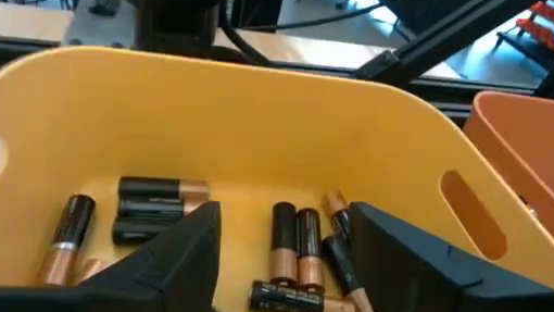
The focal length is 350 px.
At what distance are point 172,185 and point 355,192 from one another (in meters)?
0.111

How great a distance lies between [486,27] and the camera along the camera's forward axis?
0.867ft

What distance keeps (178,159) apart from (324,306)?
0.106m

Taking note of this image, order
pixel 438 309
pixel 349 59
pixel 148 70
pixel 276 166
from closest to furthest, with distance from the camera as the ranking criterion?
pixel 438 309 → pixel 148 70 → pixel 276 166 → pixel 349 59

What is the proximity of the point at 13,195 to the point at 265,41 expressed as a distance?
12.31 inches

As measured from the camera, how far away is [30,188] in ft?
0.472

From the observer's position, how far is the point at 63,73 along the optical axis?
5.81 inches

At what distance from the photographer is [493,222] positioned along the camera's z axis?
0.492ft

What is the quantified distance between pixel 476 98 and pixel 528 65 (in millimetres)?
3405

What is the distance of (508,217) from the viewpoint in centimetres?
14.4

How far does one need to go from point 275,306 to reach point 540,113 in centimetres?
21.1

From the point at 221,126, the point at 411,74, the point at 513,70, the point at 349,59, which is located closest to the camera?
the point at 221,126

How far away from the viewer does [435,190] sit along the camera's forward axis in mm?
178

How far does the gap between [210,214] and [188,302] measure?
0.082ft

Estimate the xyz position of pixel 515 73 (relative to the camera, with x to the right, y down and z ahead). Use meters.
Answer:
(1.793, -0.623, 2.751)

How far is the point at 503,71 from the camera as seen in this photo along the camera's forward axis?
2.715m

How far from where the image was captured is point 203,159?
19.7 cm

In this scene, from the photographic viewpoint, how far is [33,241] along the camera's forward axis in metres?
0.146

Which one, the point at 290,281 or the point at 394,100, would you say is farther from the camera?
the point at 394,100

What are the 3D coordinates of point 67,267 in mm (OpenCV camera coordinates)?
(-92, 49, 148)

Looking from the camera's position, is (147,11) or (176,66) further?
(147,11)

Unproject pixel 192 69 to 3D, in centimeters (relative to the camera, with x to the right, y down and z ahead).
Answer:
(-4.0, -4.1, 16.5)

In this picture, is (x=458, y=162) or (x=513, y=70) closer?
(x=458, y=162)
